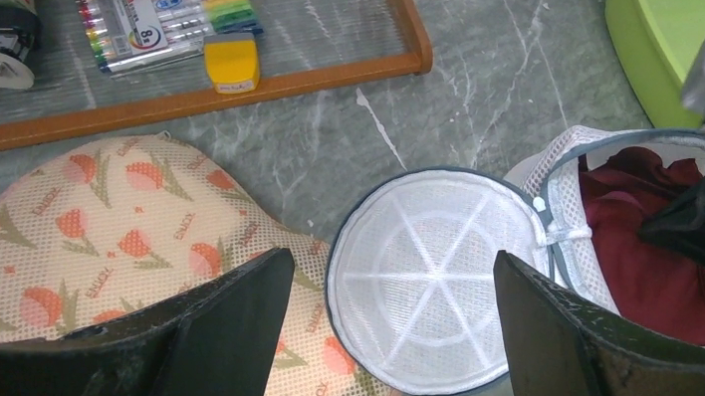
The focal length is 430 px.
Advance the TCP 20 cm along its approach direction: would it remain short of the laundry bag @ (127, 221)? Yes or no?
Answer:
no
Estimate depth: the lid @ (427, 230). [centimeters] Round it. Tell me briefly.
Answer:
Roughly 30 cm from the viewpoint.
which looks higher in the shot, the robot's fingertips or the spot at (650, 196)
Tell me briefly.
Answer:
In the shot, the spot at (650, 196) appears higher than the robot's fingertips.
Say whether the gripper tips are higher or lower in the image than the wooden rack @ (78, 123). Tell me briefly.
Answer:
The gripper tips are lower in the image.
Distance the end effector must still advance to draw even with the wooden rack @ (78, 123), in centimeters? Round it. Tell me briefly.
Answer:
19 cm from the fingertips.
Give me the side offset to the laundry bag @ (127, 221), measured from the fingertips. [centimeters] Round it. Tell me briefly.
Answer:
Maybe 20 cm to the left.
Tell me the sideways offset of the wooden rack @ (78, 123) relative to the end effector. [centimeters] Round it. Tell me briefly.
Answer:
It's 27 cm to the left.
